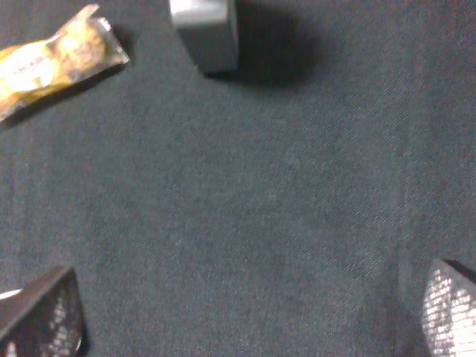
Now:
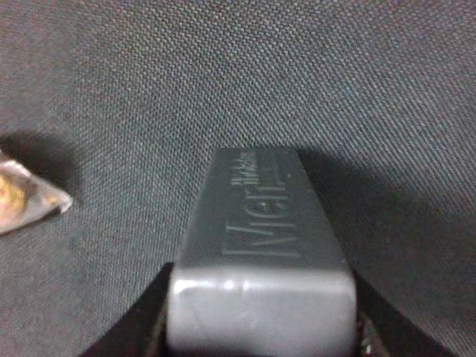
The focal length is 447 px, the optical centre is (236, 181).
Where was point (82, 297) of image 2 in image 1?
[134, 122]
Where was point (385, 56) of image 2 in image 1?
out of view
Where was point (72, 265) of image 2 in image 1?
[128, 101]
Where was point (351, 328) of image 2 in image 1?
out of view
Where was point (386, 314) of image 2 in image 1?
on the gripper
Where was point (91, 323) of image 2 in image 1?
[139, 138]
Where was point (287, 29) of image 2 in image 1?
out of view
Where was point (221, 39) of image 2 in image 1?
out of view
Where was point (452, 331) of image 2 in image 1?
[357, 115]
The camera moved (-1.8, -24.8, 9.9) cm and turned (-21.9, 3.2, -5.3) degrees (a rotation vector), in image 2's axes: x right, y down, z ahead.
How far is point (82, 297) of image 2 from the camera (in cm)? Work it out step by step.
Same point in image 1: (134, 122)
Lens distortion: small
With the camera's turn undone = (134, 122) rotated by (21.9, -3.2, 5.3) degrees = (106, -86)
Shift in y = -86 − 297 = -383 px
Pixels from centre = -86 − 181 = -267 px
Depth = (focal length × move down − pixels from centre × move ahead) ÷ shift = (447 × (-24.8) − (-267) × 9.9) ÷ (-383) = (-11085.6 − (-2643.3)) ÷ (-383) = -8442.3 ÷ (-383) = 22.0 cm
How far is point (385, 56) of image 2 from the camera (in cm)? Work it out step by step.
Same point in image 1: out of view, so can't triangulate
Estimated depth ≈ 18.1 cm
